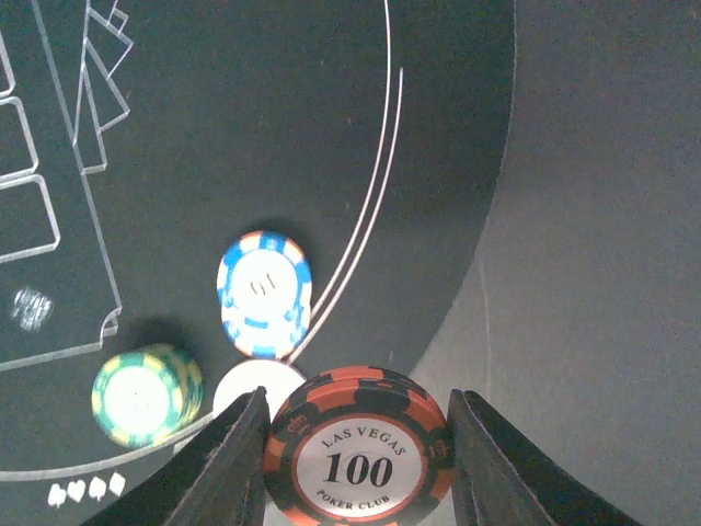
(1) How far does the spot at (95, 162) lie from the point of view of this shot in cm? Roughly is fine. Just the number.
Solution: 19
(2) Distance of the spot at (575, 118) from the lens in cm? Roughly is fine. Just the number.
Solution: 18
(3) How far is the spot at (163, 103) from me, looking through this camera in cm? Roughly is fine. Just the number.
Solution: 19
